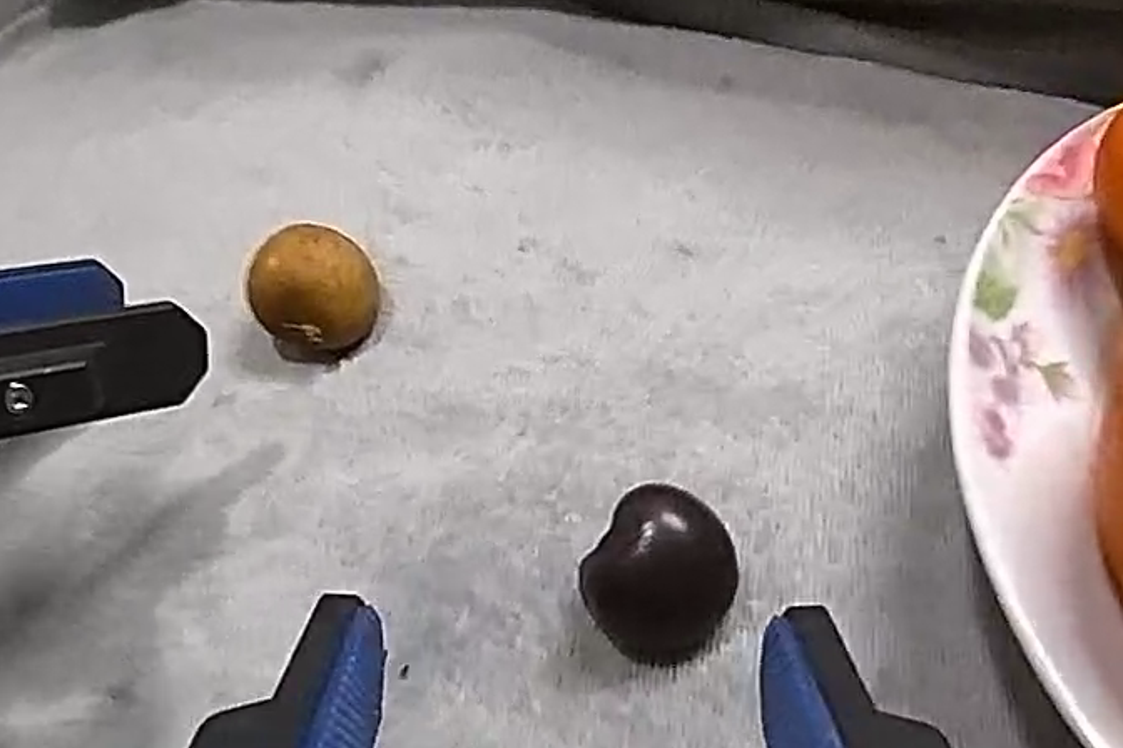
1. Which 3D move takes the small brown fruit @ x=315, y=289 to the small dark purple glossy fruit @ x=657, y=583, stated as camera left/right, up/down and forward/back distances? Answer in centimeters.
6.5 right, 4.8 down and 5.8 back
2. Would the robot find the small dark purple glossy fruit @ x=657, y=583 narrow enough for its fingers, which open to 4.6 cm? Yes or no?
Yes.
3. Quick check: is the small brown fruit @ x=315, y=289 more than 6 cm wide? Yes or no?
No.
